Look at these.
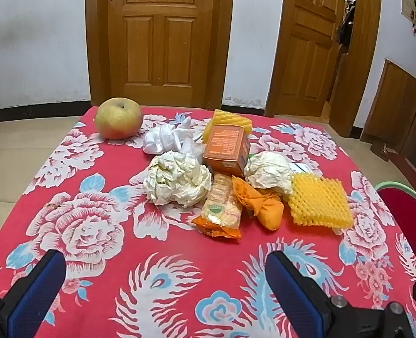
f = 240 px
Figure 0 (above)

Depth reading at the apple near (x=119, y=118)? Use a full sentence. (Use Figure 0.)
The camera sees the apple near (x=119, y=118) at a depth of 12.7 in.
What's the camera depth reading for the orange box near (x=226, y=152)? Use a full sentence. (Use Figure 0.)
Measured from the camera, the orange box near (x=226, y=152) is 11.0 in away.
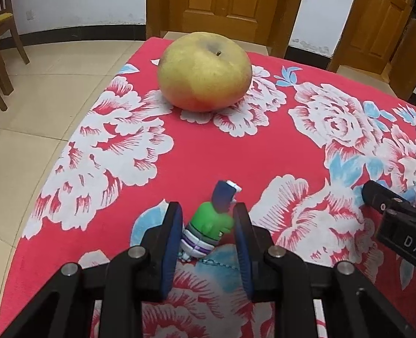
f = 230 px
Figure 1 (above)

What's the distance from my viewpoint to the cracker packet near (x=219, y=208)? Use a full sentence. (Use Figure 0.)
The distance from the camera to the cracker packet near (x=219, y=208) comes out to 9.3 in.
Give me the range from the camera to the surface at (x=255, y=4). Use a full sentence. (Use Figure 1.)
The z-distance from the camera to the surface at (x=255, y=4) is 50.2 in.
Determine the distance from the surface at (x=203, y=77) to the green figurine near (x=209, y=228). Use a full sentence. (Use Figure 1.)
The segment joining the surface at (x=203, y=77) and the green figurine near (x=209, y=228) has a length of 4.0 in.
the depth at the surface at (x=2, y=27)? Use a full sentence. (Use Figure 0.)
The surface at (x=2, y=27) appears at a camera distance of 40.9 in.
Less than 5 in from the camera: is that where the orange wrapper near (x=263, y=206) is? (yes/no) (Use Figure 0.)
no
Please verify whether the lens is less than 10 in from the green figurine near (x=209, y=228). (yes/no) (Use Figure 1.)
yes
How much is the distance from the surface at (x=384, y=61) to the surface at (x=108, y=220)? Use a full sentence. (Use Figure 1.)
As the crow flies, the surface at (x=384, y=61) to the surface at (x=108, y=220) is 98.5 in.
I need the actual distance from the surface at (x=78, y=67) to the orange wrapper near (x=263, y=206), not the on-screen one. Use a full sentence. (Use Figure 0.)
The orange wrapper near (x=263, y=206) lies at a distance from the surface at (x=78, y=67) of about 67.3 in.
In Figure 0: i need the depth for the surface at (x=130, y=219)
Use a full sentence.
The estimated depth of the surface at (x=130, y=219) from the camera is 9.1 in.
